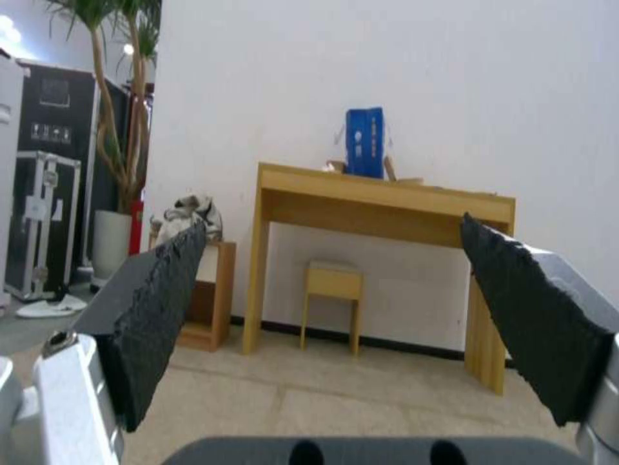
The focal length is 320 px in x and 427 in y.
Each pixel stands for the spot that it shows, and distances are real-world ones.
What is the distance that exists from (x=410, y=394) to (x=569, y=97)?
1867mm

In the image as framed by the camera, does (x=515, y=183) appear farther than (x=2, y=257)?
Yes

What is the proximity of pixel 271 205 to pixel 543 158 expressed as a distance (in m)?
1.81

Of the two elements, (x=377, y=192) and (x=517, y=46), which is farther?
(x=517, y=46)

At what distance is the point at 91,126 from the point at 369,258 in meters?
2.37

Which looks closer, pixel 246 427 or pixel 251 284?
pixel 246 427

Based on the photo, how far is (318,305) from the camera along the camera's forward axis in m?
2.12

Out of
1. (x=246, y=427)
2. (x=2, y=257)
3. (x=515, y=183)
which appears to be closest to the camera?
(x=246, y=427)

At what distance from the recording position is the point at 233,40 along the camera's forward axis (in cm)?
222.5

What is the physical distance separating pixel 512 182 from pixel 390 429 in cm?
160.5

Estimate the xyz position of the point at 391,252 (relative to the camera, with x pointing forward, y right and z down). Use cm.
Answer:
(213.6, 54.7, 10.4)

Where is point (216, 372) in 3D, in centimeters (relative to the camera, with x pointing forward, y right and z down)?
(144.7, -43.2, 48.4)

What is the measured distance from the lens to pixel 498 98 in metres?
2.12

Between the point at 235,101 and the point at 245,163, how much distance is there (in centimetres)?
33.6

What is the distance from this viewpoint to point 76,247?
255.1 centimetres

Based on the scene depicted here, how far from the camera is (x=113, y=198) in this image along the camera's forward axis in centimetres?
268.2

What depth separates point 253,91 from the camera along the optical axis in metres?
2.21

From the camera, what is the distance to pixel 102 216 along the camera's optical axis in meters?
2.38

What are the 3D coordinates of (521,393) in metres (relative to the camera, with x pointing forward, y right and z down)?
(1.668, 1.128, 0.645)

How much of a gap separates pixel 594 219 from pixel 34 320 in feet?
11.21

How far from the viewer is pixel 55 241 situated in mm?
2105

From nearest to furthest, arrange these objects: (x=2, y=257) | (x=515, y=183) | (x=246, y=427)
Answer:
1. (x=246, y=427)
2. (x=2, y=257)
3. (x=515, y=183)

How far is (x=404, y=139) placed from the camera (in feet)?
7.03
